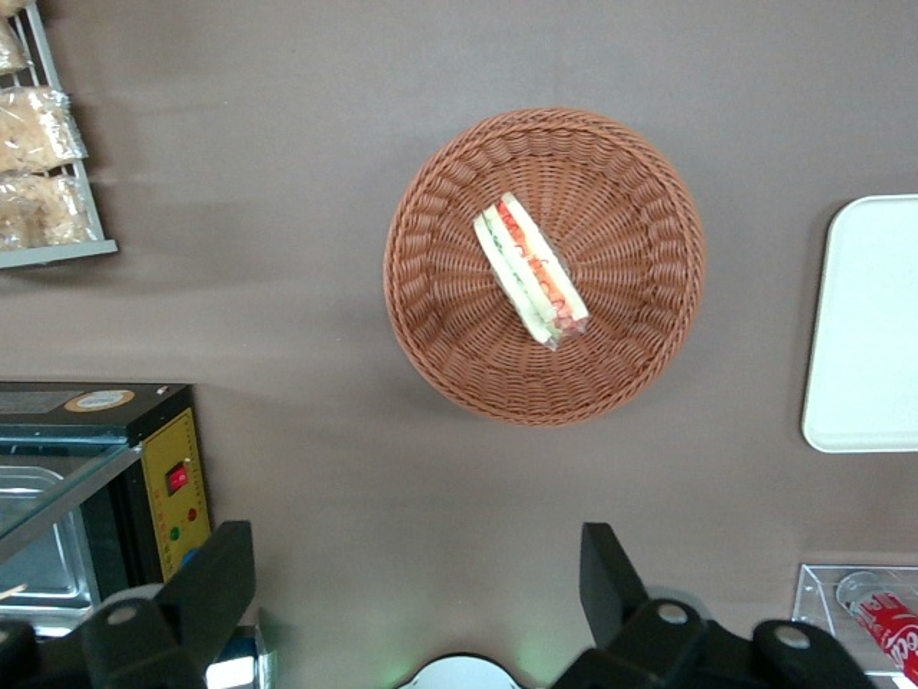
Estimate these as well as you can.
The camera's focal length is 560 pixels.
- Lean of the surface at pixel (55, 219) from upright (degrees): 78
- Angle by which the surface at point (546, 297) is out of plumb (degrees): 49
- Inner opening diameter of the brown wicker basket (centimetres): 27
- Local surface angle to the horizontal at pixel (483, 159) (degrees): 62
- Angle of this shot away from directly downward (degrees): 16
